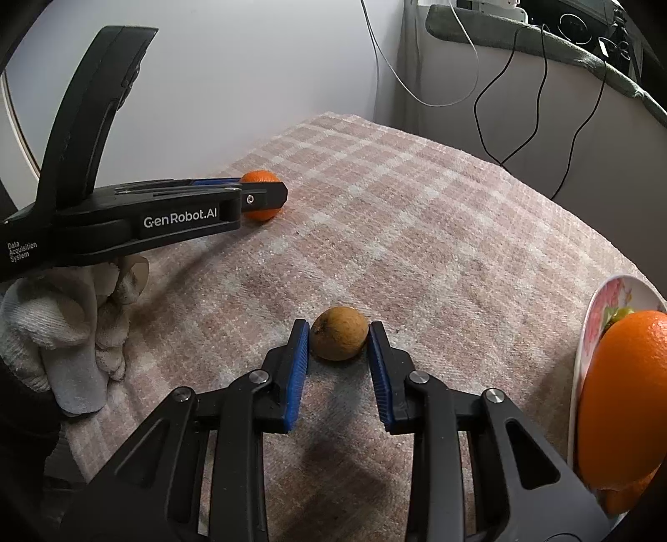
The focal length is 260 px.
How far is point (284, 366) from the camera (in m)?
0.085
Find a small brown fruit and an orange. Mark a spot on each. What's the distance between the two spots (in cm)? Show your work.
Small brown fruit: pixel (339, 332), depth ≈ 10.9 cm
Orange: pixel (260, 217), depth ≈ 18.0 cm
Offset in the image plane ≈ 8.4 cm
Depth offset = 18.0 - 10.9 = 7.1 cm
Total distance = √(offset in the image plane² + depth offset²) = √(8.4² + 7.1²) = 11.0 cm
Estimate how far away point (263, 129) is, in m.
0.292
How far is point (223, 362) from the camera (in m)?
0.122
